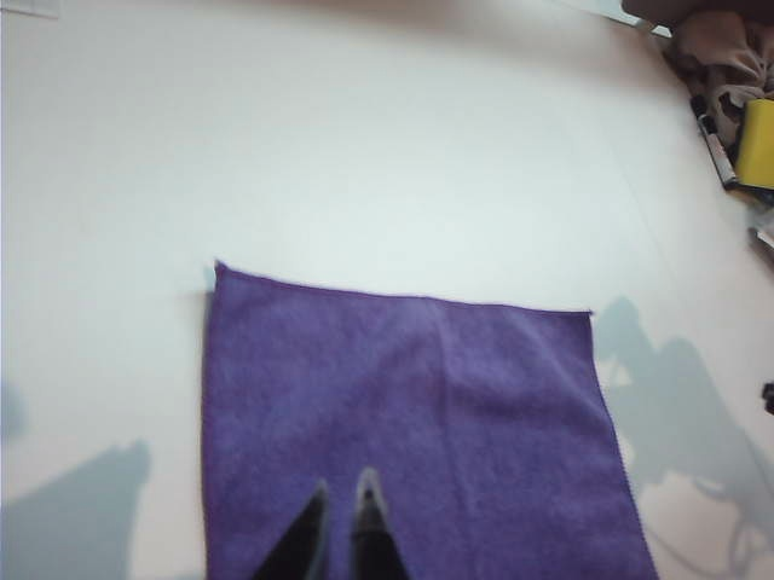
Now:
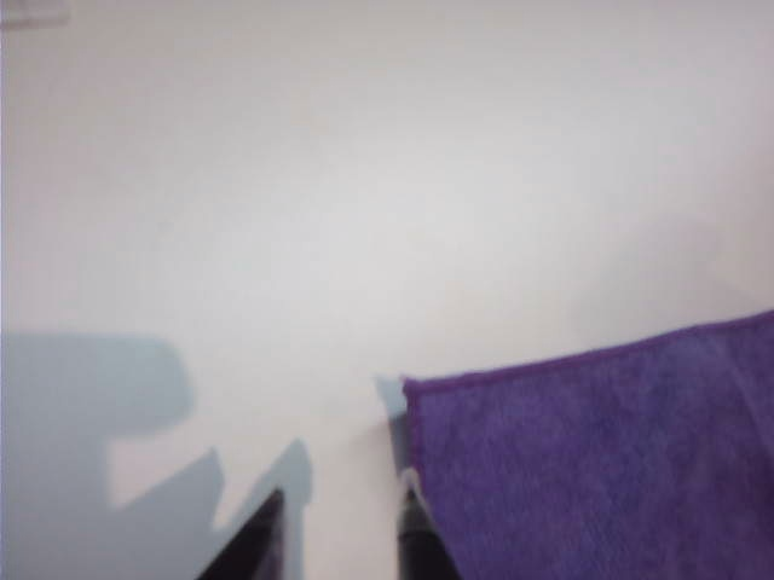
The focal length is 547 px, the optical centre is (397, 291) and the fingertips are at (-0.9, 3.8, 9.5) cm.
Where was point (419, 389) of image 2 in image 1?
[226, 271]
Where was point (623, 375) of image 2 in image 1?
[368, 309]
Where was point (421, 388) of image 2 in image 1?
[228, 272]
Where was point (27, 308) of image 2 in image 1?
out of view
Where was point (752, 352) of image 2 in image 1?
[463, 322]
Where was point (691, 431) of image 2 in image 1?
[399, 347]
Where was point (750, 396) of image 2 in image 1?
[450, 344]
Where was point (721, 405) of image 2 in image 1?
[424, 339]
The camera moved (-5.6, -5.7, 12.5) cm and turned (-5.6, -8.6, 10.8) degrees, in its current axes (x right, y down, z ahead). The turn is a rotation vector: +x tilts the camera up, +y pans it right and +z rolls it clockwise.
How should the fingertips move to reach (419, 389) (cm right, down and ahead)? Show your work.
Match in image 1: (226, 271)
Lens distortion: small
Corrected for the turn = (226, 271) rotated by (5.6, 8.6, -10.8) degrees = (306, 243)
Shift in y = 243 - 389 = -146 px
Pixels from centre = 243 - 291 = -48 px
Depth = (focal length × move down - pixels from centre × move ahead) / shift = (547 × (-5.7) - (-48) × 12.5) / (-146) = (-3117.9 - (-600)) / (-146) = -2517.9 / (-146) = 17.2 cm
Right of the camera = (x - centre x) × depth / focal length = (419 - 397) × 17.2 / 547 = 0.7 cm
Down from the camera = (y - centre y) × depth / focal length = (389 - 291) × 17.2 / 547 = 3.1 cm
Offset = (right, down, depth) - fingertips = (0.7, 3.1, 17.2) - (-0.9, 3.8, 9.5) = (1.6, -0.7, 7.7) cm
Between the fingers? no
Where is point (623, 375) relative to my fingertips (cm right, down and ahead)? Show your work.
Match in image 1: (368, 309)
Lens distortion: small
Corrected for the turn = (368, 309) rotated by (5.6, 8.6, -10.8) degrees = (449, 253)
Shift in x = 449 - 623 = -174 px
Pixels from centre = 449 - 397 = 52 px
Depth = (focal length × move right - pixels from centre × move ahead) / shift = (547 × (-5.6) - 52 × 12.5) / (-174) = (-3063.2 - 650) / (-174) = -3713.2 / (-174) = 21.3 cm
Right of the camera = (x - centre x) × depth / focal length = (623 - 397) × 21.3 / 547 = 8.8 cm
Down from the camera = (y - centre y) × depth / focal length = (375 - 291) × 21.3 / 547 = 3.3 cm
Offset = (right, down, depth) - fingertips = (8.8, 3.3, 21.3) - (-0.9, 3.8, 9.5) = (9.7, -0.5, 11.8) cm
Between the fingers? no
